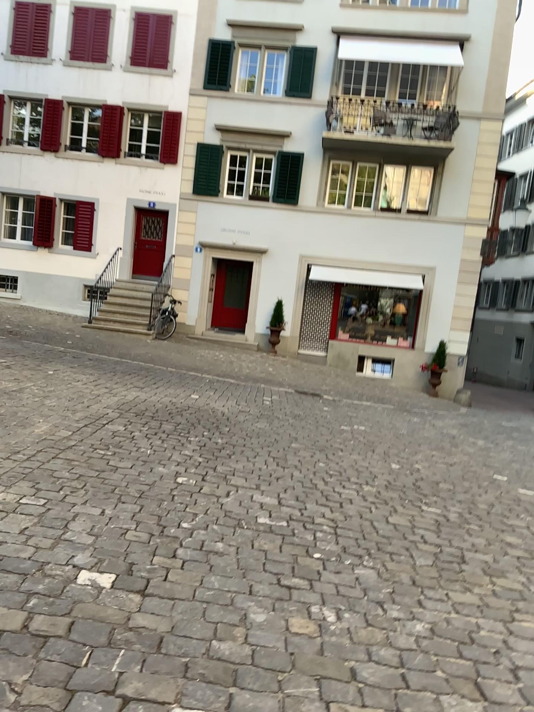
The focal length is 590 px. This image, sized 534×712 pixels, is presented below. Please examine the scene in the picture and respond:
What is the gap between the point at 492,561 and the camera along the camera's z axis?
3.50m

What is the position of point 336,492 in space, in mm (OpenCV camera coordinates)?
(527, 1076, 4422)

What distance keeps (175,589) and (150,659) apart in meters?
0.51

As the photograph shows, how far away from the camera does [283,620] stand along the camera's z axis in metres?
2.45

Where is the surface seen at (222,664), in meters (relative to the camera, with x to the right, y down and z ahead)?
(-0.15, 1.12, 2.10)

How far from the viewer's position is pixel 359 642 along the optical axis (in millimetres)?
2389

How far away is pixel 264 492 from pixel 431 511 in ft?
4.08

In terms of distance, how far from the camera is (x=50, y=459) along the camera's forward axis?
4137 millimetres

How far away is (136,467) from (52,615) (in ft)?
6.64

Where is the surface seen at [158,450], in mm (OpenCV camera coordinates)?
(-867, 826, 4777)

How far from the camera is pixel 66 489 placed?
3.58 metres

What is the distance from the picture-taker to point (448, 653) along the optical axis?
243 cm

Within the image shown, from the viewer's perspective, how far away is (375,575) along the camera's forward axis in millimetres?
3051

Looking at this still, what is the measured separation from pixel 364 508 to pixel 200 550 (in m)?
1.52

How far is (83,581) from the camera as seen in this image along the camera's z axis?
8.24ft

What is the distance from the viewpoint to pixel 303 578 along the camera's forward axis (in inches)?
113
